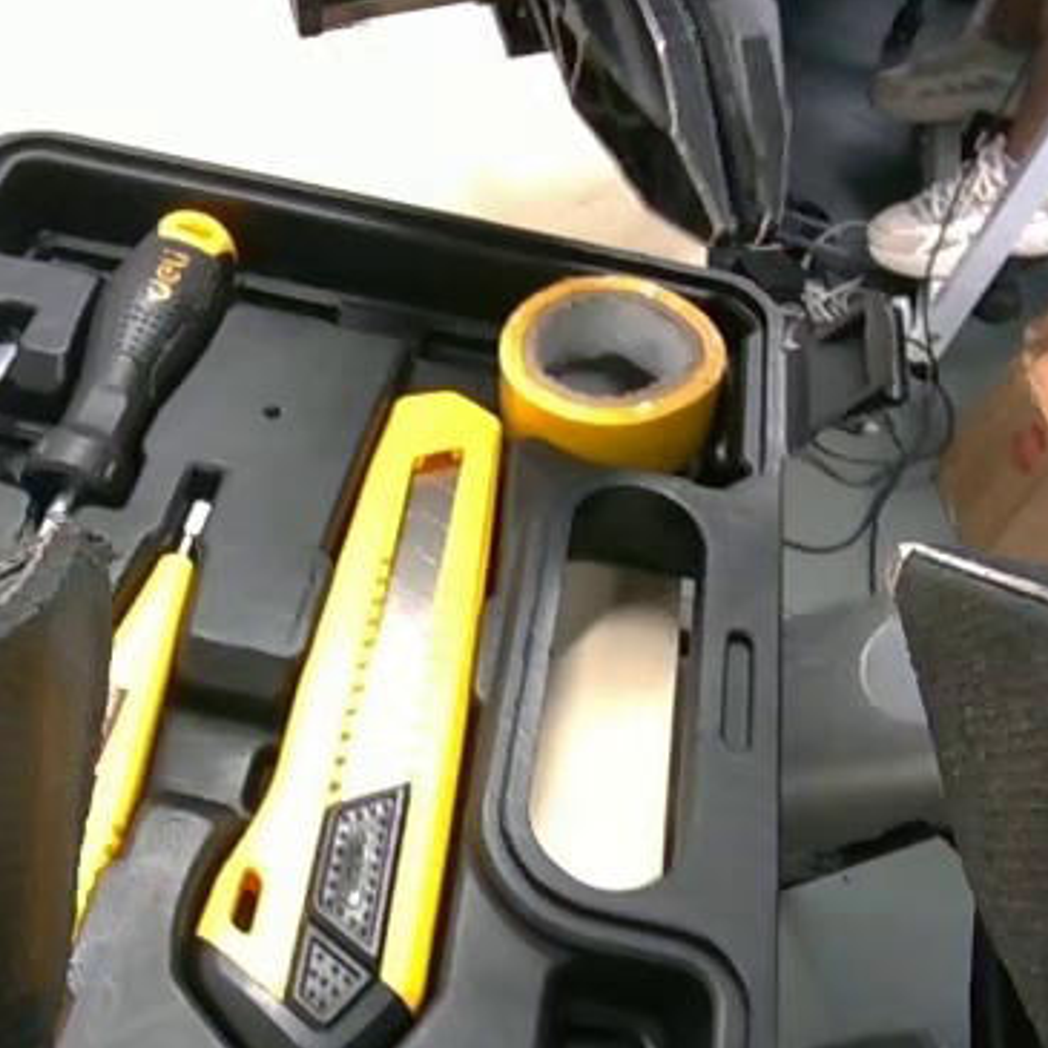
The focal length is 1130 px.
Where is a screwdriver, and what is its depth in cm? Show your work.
Position in the image: (162, 302)
Opposite edges: (86, 349), (165, 395)
Span in pixels = √((165 - 86)² + (395 - 349)²) = 91 px
Actual span ≈ 1.8 cm
Distance = focal length · actual span / span in pixels = 1130 · 1.8 / 91 = 22.4 cm
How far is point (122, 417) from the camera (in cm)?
22.3
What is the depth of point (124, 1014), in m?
0.169
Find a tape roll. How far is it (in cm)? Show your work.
Position in the image: (610, 360)
Opposite edges: (504, 339), (717, 398)
Span in pixels = √((717 - 504)² + (398 - 339)²) = 221 px
Actual span ≈ 4.5 cm
Distance = focal length · actual span / span in pixels = 1130 · 4.5 / 221 = 23.0 cm
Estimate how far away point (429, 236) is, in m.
0.259
